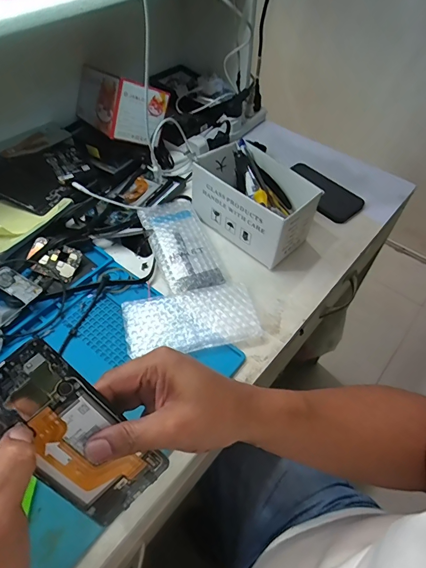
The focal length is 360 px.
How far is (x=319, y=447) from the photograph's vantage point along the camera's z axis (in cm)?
32.5

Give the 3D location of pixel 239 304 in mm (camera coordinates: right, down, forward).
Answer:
(35, 27, 485)

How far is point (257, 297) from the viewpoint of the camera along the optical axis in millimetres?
506

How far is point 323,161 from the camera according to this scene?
70.8cm

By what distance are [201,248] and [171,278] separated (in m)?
0.07

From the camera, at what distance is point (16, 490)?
0.22 meters

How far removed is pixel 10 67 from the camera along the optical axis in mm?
636

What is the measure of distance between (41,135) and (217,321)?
487 millimetres

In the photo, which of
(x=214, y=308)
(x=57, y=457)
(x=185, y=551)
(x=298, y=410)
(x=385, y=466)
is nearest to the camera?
(x=57, y=457)

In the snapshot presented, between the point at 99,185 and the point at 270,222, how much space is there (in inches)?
12.81

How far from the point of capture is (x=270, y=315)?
0.49m

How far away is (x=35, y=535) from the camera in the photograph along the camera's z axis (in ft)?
1.08

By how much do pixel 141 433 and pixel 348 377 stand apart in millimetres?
1273

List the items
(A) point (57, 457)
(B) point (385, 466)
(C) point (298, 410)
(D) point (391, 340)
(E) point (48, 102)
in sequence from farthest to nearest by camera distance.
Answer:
(D) point (391, 340) > (E) point (48, 102) > (B) point (385, 466) > (C) point (298, 410) > (A) point (57, 457)

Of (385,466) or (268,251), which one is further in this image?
(268,251)

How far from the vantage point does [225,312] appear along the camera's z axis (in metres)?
0.48

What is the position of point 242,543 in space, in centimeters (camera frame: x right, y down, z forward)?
(4.1, 36.0, 50.2)

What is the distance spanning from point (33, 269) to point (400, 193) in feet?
2.03

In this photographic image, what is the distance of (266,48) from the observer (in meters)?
1.68

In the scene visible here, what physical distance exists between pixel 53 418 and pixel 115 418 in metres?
0.04

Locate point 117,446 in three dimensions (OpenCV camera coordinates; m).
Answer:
(-0.071, 0.121, 0.269)

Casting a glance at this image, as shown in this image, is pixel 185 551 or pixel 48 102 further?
pixel 185 551

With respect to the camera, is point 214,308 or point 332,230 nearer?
point 214,308
